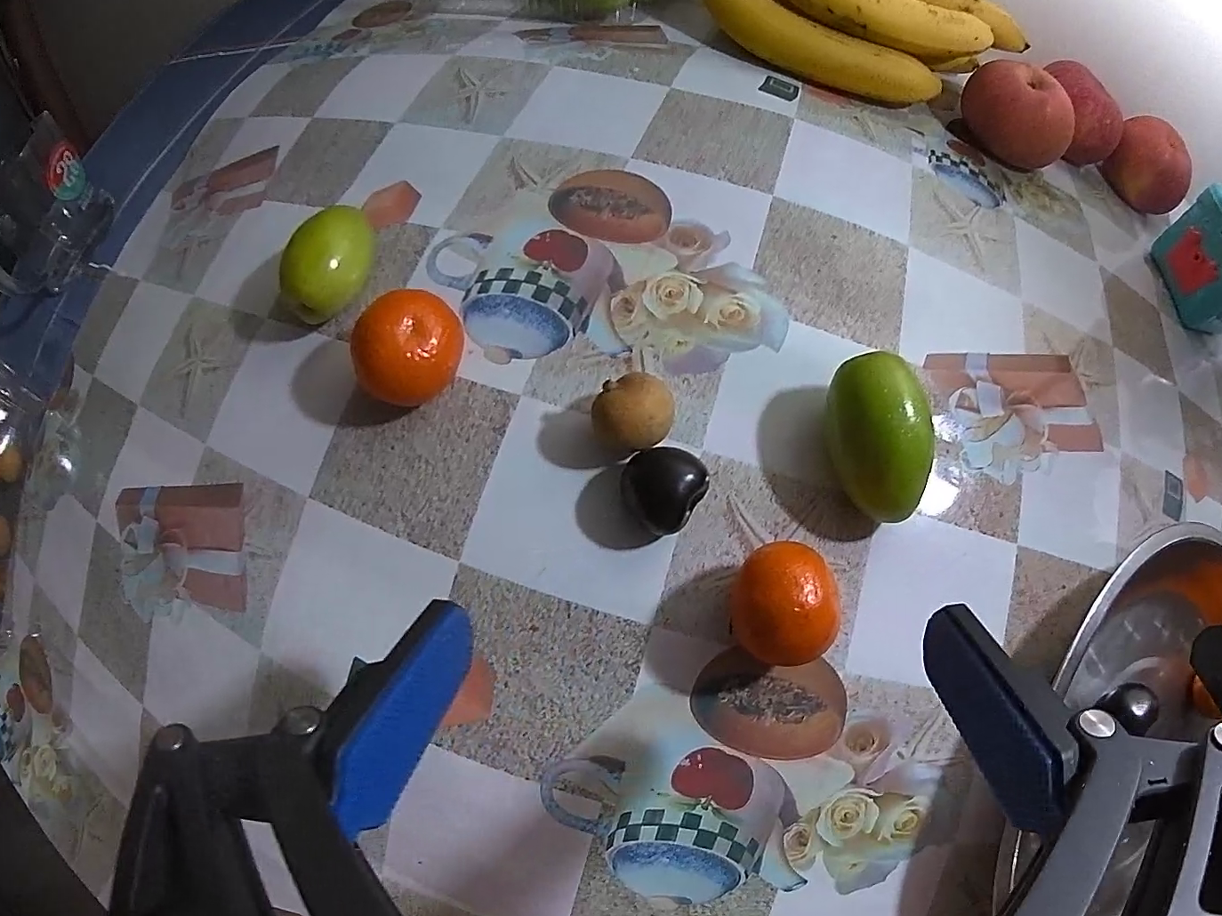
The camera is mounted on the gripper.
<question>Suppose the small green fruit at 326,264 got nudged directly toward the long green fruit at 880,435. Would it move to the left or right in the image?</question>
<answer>right</answer>
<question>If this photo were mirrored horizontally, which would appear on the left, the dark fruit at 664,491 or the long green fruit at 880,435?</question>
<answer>the long green fruit</answer>
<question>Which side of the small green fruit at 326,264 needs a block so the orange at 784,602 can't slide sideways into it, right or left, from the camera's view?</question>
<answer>right</answer>
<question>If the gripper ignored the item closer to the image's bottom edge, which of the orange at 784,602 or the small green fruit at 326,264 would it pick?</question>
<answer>the small green fruit</answer>
